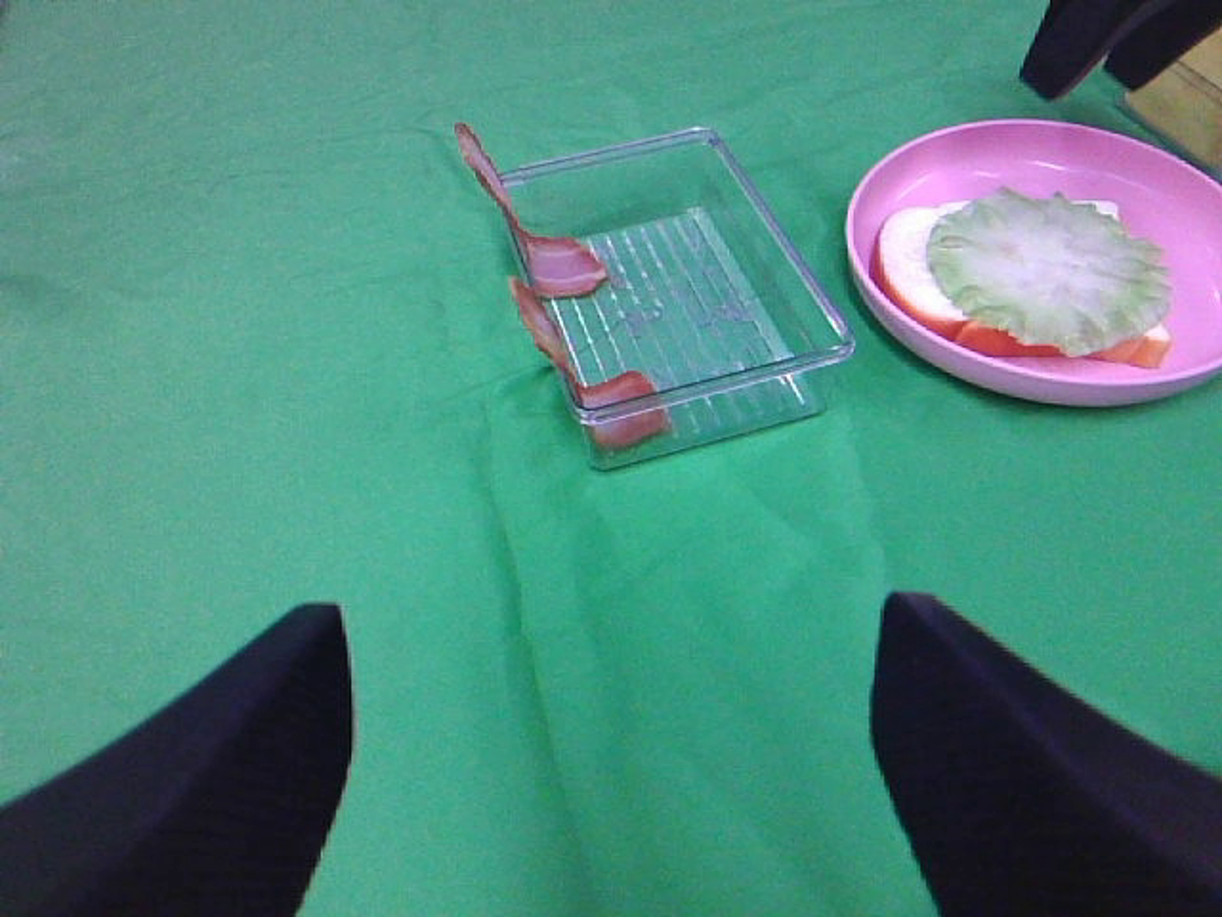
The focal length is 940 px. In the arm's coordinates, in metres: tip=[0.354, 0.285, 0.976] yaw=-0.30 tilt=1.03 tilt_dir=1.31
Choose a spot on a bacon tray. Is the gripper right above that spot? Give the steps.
Bacon tray: pixel (764, 287)
Spot straight below the gripper: below the picture
Error right in the picture ≈ 0.076 m
Error up in the picture ≈ 0.324 m
Picture right, in the arm's axes = (cos(yaw), sin(yaw)) = (cos(-0.30), sin(-0.30)) = (0.955, -0.296)
Picture up, in the arm's axes = (-sin(yaw), cos(yaw)) = (0.296, 0.955)
Move = error right × picture right + error up × picture up = 0.076 × (0.955, -0.296) + 0.324 × (0.296, 0.955) = (0.168, 0.287) m
Target = tip + move = (0.354, 0.285) + (0.168, 0.287) = (0.522, 0.572) m
Distance to move = √(0.168² + 0.287²) = 0.333 m
Lined up (within 0.02 m)? 0.333 ≥ 0.02, so no
